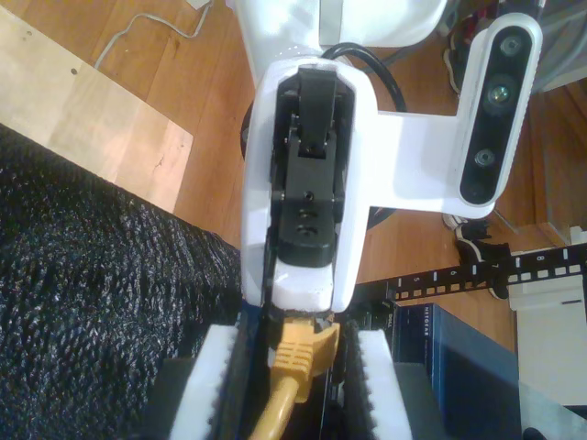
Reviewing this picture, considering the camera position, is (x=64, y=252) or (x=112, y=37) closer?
(x=64, y=252)

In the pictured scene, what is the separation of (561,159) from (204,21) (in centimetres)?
231.9

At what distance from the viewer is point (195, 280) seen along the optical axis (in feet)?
2.065

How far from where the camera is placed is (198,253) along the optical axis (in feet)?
2.101

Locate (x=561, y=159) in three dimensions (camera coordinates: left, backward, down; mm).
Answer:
(-1507, -3245, -335)

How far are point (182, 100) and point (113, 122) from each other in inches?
41.61

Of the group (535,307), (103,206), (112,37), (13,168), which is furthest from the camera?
(535,307)

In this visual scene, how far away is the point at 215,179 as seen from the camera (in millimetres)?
1748

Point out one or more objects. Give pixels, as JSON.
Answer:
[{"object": "orange boot", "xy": [299, 349]}]

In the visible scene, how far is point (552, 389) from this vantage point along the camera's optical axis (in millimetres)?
2610

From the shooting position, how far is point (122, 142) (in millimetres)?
694

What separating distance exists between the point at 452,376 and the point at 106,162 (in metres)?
0.458

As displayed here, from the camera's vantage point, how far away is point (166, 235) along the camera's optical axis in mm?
613

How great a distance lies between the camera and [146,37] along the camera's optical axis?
1.654m

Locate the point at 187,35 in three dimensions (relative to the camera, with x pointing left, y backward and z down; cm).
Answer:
(35.6, -177.8, -57.9)

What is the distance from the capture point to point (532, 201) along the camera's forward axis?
2.981 m

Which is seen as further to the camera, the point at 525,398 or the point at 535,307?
the point at 535,307

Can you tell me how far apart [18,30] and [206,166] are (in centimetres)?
110.8
